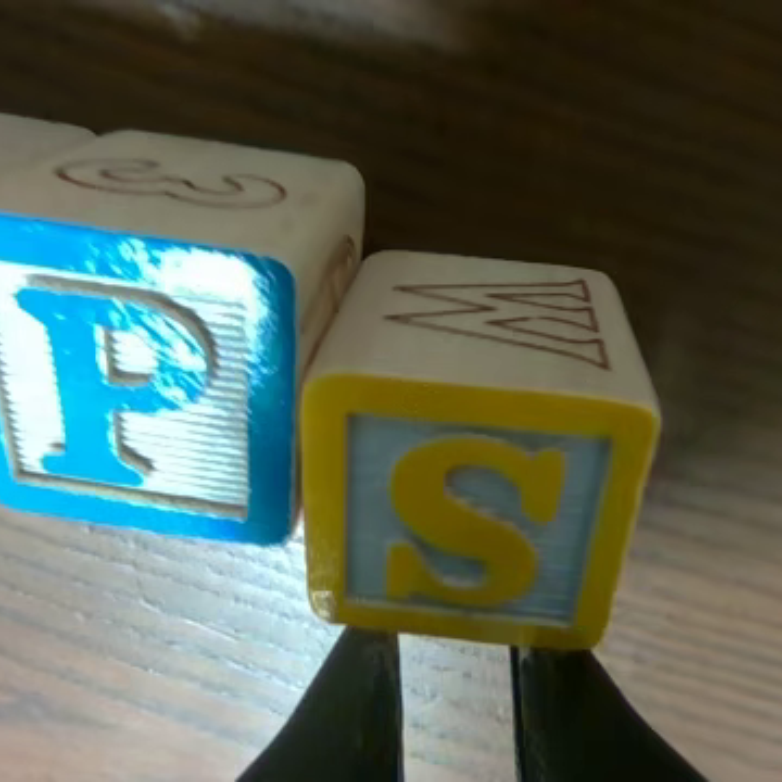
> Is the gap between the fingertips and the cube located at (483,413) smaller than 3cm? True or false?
False
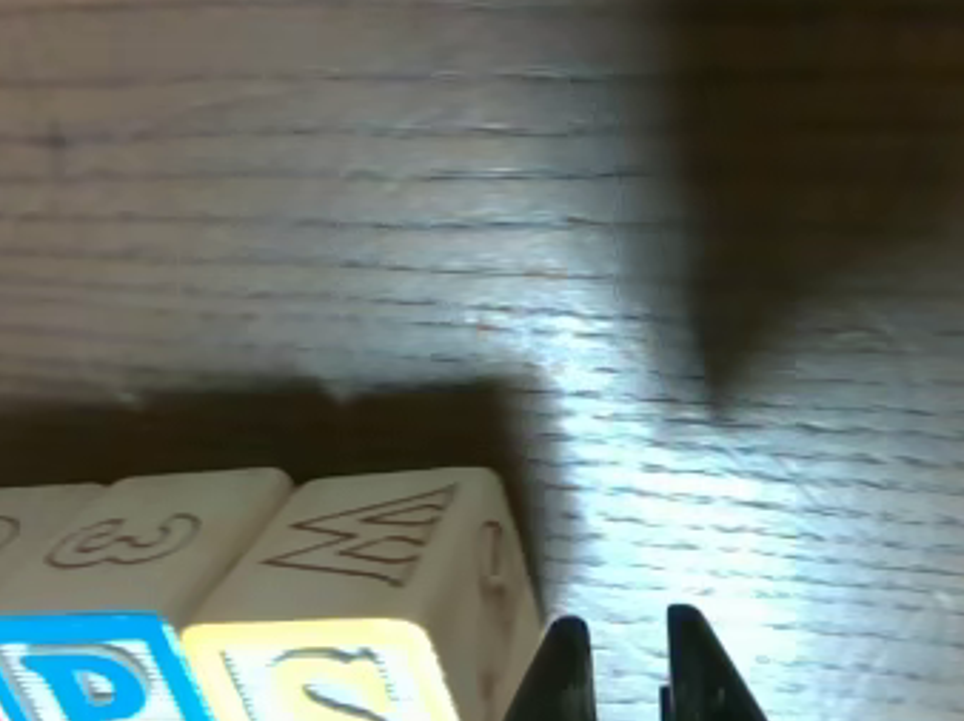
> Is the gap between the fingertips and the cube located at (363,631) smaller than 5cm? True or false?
True
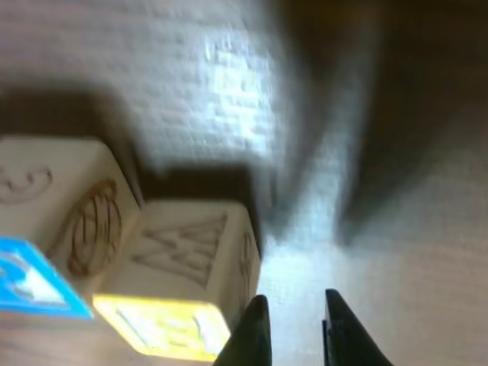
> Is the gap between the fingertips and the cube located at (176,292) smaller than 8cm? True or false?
True
